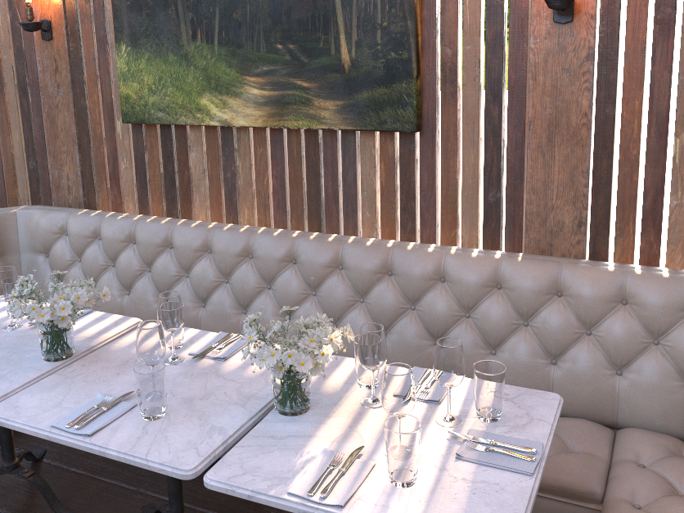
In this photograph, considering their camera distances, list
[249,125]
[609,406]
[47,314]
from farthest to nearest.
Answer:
1. [249,125]
2. [609,406]
3. [47,314]

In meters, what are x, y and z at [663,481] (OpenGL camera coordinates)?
(1.05, -0.73, -2.46)

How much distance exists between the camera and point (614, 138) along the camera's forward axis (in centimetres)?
283

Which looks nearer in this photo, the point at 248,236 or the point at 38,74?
the point at 248,236

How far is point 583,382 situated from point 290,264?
4.51 feet

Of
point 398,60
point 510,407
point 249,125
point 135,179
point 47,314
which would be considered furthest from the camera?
point 135,179

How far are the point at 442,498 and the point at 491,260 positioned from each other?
4.55 ft

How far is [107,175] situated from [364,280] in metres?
1.73

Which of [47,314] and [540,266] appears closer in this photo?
[47,314]

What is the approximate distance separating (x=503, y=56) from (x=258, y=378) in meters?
1.62

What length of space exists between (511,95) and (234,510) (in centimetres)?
198

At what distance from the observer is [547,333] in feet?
9.46

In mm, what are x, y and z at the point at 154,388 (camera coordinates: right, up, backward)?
(-546, -380, -2141)

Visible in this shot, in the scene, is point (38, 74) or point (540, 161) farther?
point (38, 74)

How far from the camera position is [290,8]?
10.4 ft

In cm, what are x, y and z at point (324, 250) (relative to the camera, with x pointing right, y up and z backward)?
(-8, 3, -330)

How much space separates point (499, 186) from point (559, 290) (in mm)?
505

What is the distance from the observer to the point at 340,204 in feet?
11.4

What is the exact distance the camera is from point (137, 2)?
11.5ft

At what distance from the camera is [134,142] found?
3864 millimetres

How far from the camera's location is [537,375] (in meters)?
2.91

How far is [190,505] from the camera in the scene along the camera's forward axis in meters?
2.91

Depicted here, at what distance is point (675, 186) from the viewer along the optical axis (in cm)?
279
